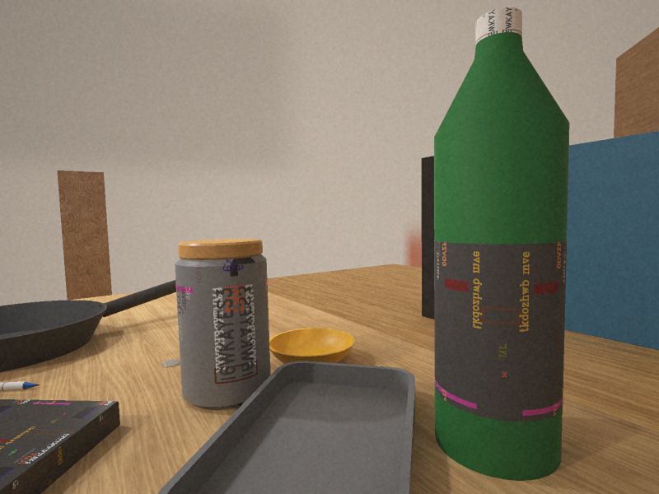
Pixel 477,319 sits 248 mm from the camera.
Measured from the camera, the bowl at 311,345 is 496 mm away.
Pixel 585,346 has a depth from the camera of 2342 mm.
